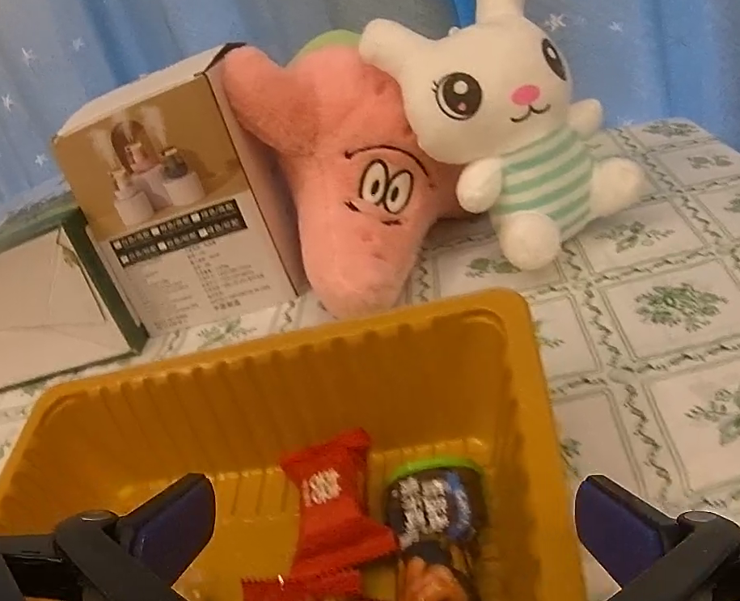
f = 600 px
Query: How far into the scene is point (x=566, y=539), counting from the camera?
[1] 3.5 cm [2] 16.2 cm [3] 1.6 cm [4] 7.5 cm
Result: 2
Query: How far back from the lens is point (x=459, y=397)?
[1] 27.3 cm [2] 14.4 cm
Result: 1
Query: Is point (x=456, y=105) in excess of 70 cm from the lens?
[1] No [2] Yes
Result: 1
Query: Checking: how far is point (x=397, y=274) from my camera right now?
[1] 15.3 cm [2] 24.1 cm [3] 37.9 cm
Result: 3
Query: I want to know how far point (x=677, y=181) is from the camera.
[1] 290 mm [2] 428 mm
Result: 2
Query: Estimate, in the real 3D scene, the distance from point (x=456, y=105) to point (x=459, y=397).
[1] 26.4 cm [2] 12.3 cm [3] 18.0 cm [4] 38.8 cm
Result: 3
